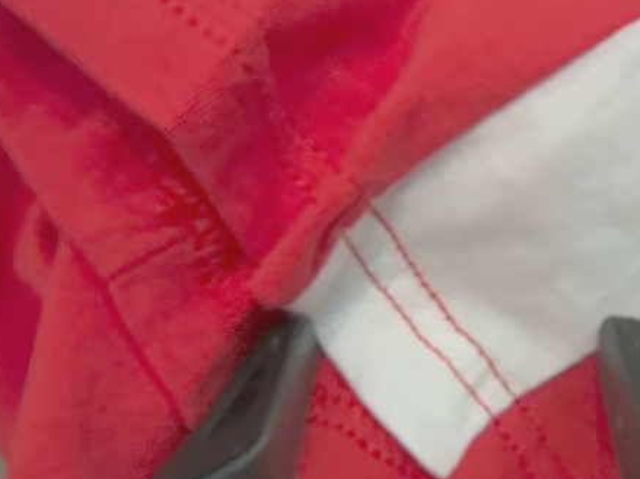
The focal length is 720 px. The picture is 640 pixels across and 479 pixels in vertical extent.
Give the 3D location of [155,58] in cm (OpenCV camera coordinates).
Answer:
(-1.9, -2.1, 8.7)

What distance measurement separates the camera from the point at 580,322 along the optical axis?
98 mm

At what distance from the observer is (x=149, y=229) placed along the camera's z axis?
0.094 meters

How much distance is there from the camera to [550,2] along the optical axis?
101 mm

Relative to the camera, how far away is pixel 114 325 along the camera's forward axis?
94 mm

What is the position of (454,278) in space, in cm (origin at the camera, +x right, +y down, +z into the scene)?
(1.9, 0.5, 9.9)

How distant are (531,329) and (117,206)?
0.190 ft

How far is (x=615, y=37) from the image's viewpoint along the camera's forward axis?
3.90 inches

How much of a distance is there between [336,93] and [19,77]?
0.039 m

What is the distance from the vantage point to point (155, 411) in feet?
0.304

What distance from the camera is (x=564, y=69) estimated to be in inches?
3.84

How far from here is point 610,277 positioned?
0.320ft

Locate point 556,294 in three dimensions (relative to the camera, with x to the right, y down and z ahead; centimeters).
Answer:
(3.4, 0.8, 9.8)

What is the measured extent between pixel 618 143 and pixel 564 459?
4.5 cm

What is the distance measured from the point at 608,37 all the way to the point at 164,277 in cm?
7.0

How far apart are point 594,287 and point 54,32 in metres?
0.076

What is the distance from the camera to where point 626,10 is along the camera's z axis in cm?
10.1
